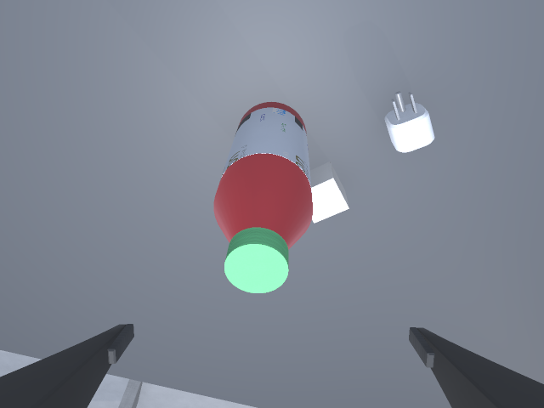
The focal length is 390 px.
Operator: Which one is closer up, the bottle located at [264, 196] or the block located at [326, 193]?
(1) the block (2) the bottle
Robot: 2
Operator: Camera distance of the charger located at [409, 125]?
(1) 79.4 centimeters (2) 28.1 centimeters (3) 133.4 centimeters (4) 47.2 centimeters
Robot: 2
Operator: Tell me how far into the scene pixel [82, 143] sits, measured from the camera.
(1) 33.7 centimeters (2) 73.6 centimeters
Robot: 1
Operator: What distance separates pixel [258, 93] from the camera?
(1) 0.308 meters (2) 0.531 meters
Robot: 1
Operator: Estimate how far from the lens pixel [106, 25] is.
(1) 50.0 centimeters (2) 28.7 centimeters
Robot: 2
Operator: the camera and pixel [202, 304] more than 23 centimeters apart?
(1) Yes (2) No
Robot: 1
